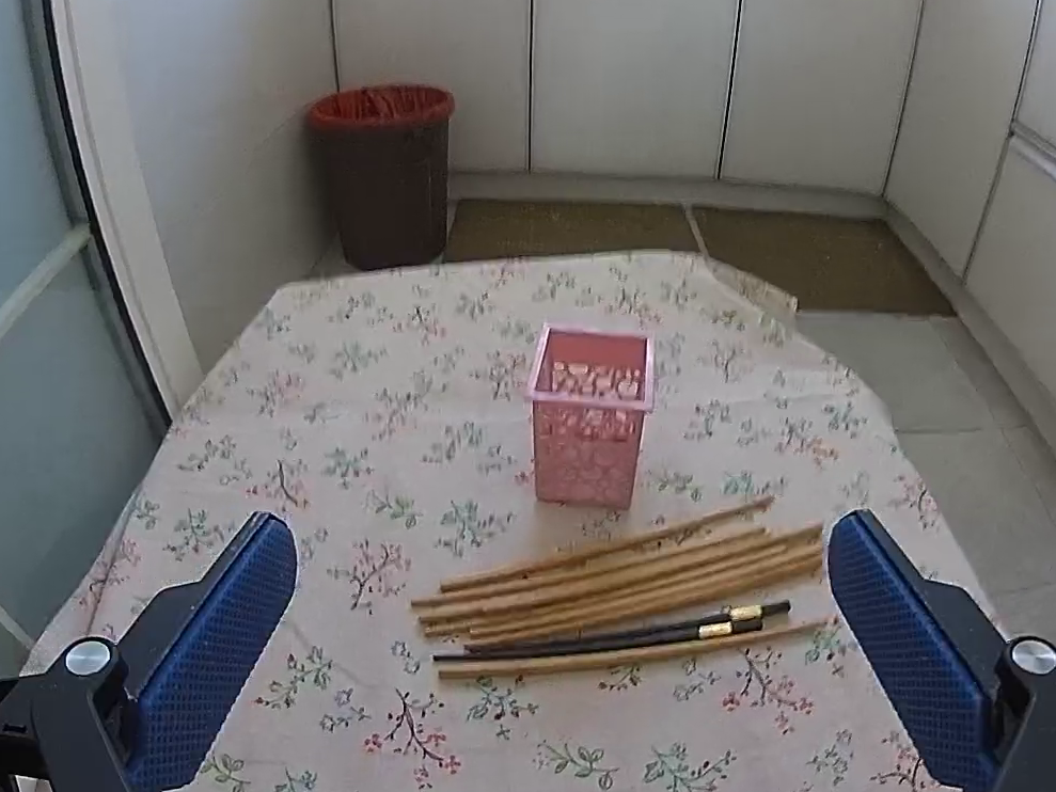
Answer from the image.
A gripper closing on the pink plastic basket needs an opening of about 6.9 cm.
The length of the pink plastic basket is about 12.2 cm.
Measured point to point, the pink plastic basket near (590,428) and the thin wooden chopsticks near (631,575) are 10.0 cm apart.
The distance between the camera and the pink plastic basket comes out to 40.7 cm.
